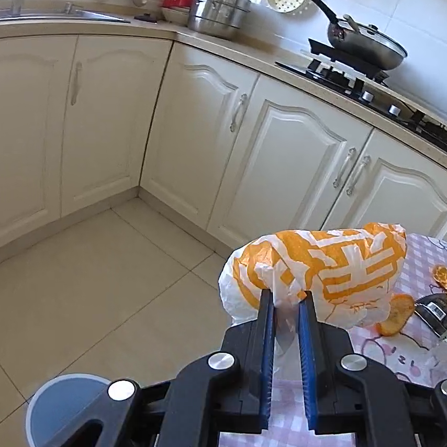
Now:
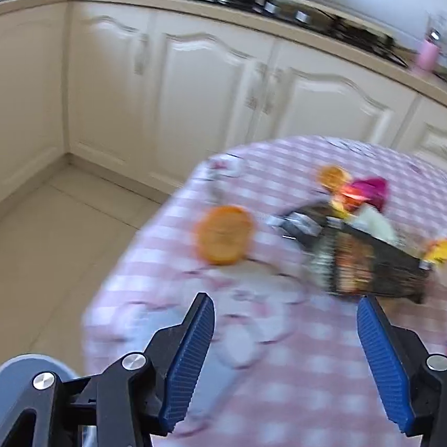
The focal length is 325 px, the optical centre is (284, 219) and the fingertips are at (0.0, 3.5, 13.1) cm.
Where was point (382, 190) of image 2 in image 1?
out of view
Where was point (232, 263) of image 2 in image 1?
[392, 335]
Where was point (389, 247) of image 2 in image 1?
out of view
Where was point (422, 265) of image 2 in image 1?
out of view
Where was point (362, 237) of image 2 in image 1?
out of view
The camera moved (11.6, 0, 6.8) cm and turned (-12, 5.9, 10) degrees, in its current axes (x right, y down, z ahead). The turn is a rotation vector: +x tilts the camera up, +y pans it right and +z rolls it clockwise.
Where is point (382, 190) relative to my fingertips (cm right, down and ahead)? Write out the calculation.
In image 1: out of view, so can't triangulate
Depth ≈ 29.0 cm
Right of the camera ≈ 9.0 cm
Down from the camera ≈ -2.7 cm
From the fingertips = (right, down, depth) − fingertips = (9.0, -2.7, 29.0) − (0.0, 3.5, 13.1) = (9.0, -6.2, 15.9) cm
Between the fingers? no
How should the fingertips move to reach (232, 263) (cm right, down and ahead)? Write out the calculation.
In image 1: (392, 335)
Lens distortion: too large to triangulate
Depth ≈ 22.1 cm
Right of the camera = (x − centre x) × depth / focal length = (232 − 284) × 22.1 / 325 = -3.5 cm
Down from the camera = (y − centre y) × depth / focal length = (263 − 219) × 22.1 / 325 = 3.0 cm
From the fingertips = (right, down, depth) − fingertips = (-3.5, 3.0, 22.1) − (0.0, 3.5, 13.1) = (-3.5, -0.5, 9.0) cm
Between the fingers? no
